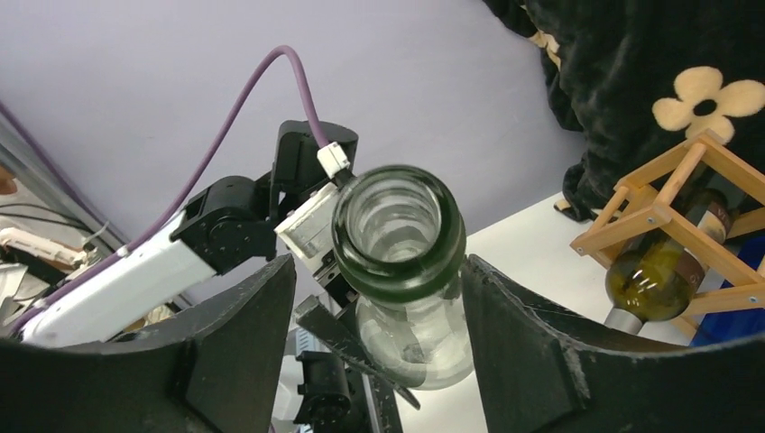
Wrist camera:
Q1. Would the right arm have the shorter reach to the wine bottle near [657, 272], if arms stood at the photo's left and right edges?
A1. yes

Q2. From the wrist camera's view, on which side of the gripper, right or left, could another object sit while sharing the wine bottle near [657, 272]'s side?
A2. right

